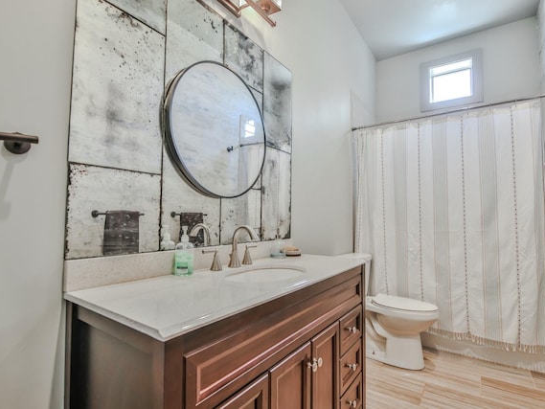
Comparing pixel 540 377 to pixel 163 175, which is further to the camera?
pixel 540 377

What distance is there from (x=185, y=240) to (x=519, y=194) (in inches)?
88.5

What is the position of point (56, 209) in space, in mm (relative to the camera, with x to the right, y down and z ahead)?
(-638, 14, 866)

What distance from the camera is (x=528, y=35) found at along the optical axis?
107 inches

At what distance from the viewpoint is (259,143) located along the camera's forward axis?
1.63m

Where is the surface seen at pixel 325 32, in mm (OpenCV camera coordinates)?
(412, -1352, 2307)

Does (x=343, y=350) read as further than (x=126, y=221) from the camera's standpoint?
Yes

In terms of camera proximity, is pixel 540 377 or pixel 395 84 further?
pixel 395 84

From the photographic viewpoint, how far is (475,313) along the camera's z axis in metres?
2.18

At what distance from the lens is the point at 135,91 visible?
107cm

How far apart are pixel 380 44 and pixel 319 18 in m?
1.25

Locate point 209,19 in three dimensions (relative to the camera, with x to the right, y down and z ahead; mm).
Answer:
(-290, -845, 1344)

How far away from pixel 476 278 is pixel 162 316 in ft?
7.68

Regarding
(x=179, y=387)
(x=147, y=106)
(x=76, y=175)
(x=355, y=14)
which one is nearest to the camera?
(x=179, y=387)

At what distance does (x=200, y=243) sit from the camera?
1.29 meters

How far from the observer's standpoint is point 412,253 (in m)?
2.40

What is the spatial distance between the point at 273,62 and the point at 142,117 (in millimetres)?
972

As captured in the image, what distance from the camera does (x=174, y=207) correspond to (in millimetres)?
1189

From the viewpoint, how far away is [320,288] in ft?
3.86

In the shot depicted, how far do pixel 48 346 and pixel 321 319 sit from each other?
35.6 inches

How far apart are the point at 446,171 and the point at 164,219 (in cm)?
215

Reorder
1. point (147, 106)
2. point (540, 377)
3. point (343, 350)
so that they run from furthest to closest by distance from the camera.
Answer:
point (540, 377) > point (343, 350) > point (147, 106)

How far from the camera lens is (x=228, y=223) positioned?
4.72 feet
